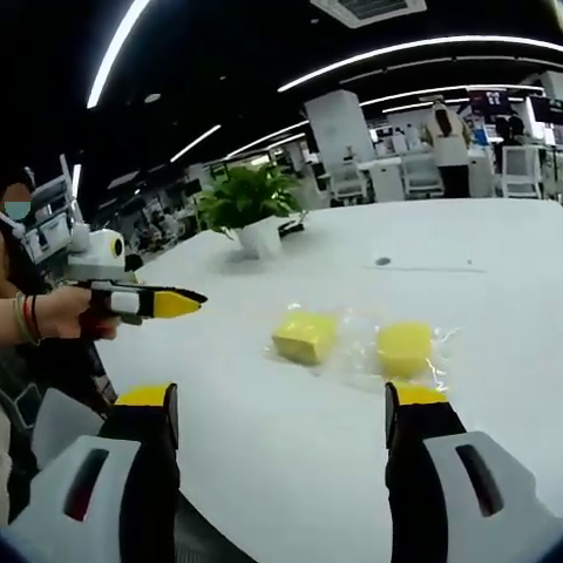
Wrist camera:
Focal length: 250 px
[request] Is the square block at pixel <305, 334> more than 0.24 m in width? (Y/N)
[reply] N
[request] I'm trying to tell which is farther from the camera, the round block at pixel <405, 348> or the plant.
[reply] The plant
